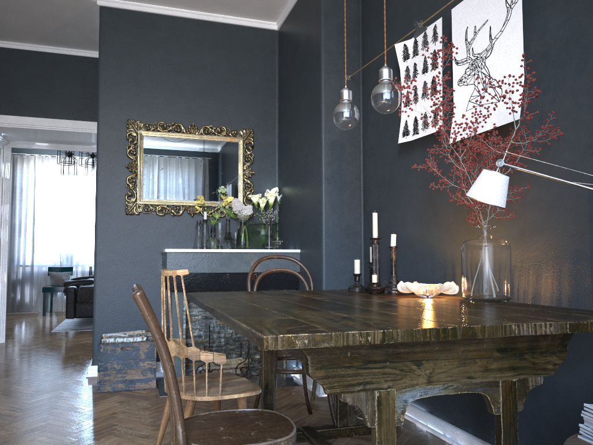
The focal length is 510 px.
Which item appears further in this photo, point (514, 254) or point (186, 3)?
point (186, 3)

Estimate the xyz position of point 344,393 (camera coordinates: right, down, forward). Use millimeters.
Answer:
(123, 413, 1305)

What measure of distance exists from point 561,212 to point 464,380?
862 mm

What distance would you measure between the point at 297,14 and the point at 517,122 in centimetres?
247

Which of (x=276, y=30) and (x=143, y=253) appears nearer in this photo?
(x=143, y=253)

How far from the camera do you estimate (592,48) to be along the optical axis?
1.79 meters

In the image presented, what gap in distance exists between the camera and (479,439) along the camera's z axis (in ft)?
7.58

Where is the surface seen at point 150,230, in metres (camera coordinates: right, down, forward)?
(-1.18, 0.00, 4.17)

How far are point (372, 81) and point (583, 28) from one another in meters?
1.73

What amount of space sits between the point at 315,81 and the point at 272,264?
1358 mm

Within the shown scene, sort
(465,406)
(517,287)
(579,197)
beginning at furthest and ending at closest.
(465,406) > (517,287) > (579,197)

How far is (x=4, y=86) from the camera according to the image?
4.93 m

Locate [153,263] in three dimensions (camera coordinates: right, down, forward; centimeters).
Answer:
(-116, 26, 416)

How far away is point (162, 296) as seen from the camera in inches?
82.0

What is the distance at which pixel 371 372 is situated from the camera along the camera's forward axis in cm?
133

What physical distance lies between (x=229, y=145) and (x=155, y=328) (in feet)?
10.6

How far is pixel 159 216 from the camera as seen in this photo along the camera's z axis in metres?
4.20

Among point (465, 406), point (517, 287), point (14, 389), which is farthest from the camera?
point (14, 389)

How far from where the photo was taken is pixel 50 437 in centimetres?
259

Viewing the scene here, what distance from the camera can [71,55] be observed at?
202 inches

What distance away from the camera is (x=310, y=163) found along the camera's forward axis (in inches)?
146

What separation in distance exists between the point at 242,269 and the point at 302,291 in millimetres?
1153
